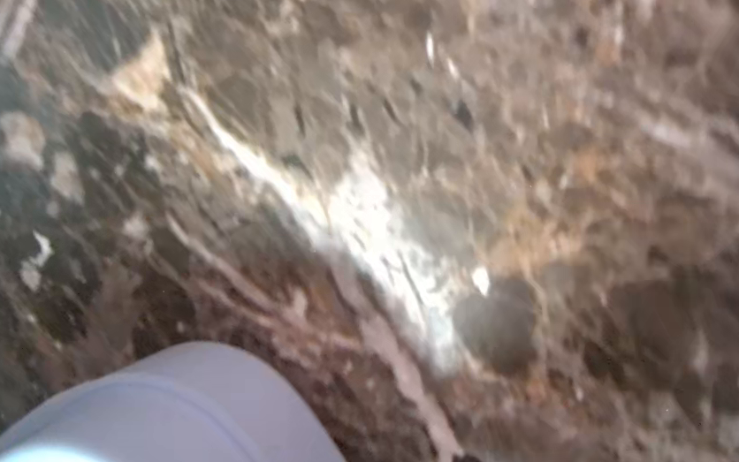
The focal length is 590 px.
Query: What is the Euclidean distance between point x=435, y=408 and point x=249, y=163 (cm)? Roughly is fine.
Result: about 6 cm
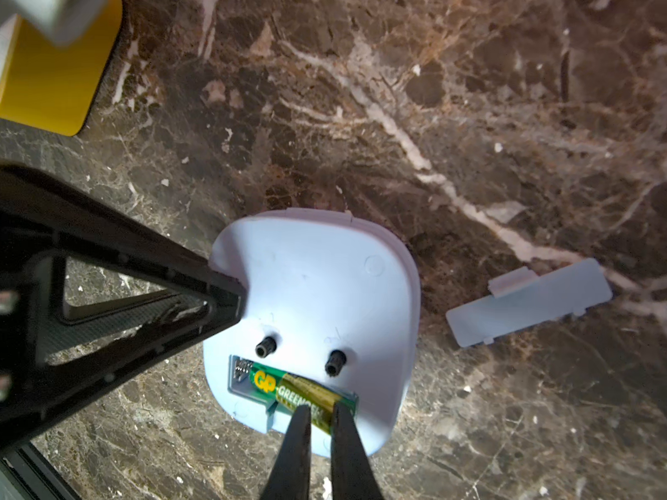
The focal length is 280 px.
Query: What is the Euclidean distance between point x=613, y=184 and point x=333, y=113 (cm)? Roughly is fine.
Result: about 11 cm
